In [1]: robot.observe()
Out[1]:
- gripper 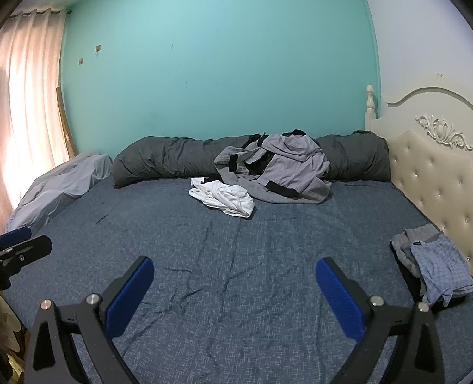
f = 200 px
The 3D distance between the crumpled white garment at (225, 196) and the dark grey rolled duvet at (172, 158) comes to 508 mm.
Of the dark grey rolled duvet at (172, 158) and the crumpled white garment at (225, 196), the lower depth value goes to the crumpled white garment.
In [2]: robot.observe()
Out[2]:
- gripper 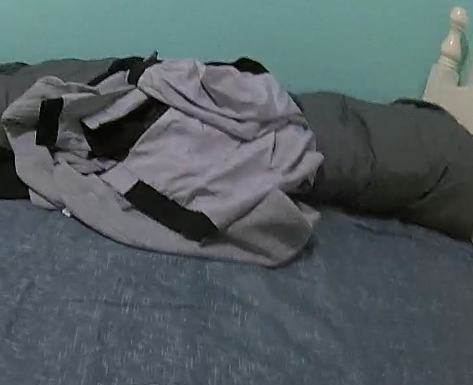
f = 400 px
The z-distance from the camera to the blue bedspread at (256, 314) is 497 mm.
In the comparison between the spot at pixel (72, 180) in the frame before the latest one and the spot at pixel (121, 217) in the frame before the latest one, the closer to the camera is the spot at pixel (121, 217) in the frame before the latest one.
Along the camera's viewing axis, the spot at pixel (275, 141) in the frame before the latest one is 977 mm out.
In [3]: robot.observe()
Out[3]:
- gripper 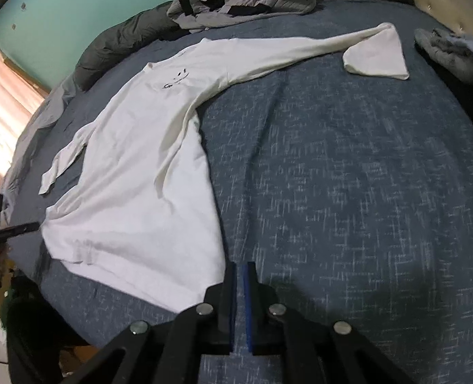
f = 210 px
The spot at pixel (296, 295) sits 137 mm from the camera.
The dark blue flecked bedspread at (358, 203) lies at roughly 154 mm from the camera.
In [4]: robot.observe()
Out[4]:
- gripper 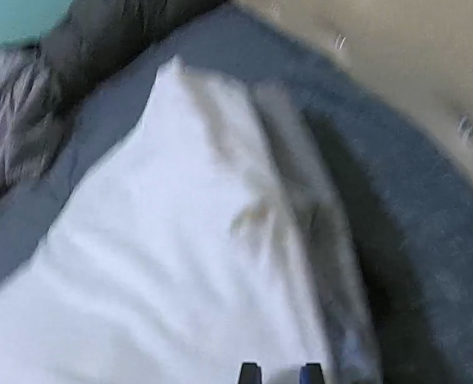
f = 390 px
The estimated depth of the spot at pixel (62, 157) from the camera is 723 mm.
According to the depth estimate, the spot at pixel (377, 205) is 263 mm from the camera.
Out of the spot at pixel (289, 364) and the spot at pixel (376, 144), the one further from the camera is the spot at pixel (376, 144).
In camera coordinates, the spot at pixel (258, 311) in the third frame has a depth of 77 mm.
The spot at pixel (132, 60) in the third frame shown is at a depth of 740 mm.
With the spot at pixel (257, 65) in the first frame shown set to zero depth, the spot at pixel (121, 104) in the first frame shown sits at 210 mm.
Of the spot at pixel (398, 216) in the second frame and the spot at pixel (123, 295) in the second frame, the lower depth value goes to the spot at pixel (123, 295) in the second frame.
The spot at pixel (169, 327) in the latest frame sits 152 mm from the camera.
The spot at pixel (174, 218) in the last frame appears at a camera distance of 197 mm.
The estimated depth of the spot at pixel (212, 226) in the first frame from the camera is 726 mm.
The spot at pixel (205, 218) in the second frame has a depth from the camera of 595 mm.
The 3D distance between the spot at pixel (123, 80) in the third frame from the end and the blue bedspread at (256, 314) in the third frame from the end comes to 516 mm.
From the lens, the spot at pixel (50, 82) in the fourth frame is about 790 mm away.
